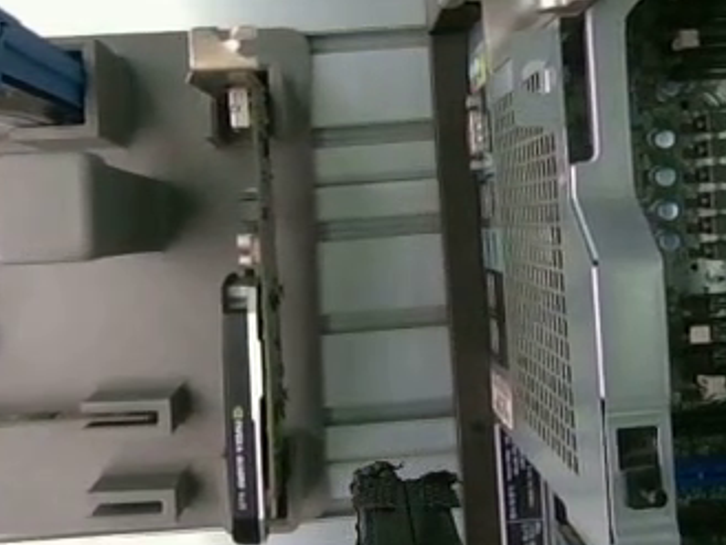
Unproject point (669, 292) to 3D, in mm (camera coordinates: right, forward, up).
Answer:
(125, 357, -8)

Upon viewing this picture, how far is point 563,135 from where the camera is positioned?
21.9cm

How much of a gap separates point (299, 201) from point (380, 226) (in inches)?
1.43

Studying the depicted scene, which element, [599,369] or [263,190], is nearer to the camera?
[599,369]

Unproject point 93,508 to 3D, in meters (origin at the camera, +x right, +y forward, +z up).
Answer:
(-0.110, 0.355, -0.096)

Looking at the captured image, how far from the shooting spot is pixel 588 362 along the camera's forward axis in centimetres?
21.4

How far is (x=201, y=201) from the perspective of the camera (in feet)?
1.194

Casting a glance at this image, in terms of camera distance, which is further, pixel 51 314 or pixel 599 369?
pixel 51 314

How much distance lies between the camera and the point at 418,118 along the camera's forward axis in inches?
14.48

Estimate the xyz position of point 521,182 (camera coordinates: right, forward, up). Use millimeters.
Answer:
(50, 272, 28)

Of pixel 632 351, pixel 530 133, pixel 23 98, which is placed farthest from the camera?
pixel 23 98

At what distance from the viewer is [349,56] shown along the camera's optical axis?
0.366 m

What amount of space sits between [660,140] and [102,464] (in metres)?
0.267

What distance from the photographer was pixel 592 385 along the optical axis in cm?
21.4

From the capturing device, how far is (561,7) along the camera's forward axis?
0.695 feet

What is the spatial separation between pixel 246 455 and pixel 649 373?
144 mm

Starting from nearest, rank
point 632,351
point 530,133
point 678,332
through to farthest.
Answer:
point 632,351 < point 530,133 < point 678,332

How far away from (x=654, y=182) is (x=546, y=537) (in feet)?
0.497

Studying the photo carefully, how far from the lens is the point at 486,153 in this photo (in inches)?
12.94

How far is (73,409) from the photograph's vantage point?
14.45 inches

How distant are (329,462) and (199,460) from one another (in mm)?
55

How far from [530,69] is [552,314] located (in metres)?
0.070

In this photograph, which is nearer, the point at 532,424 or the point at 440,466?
the point at 532,424
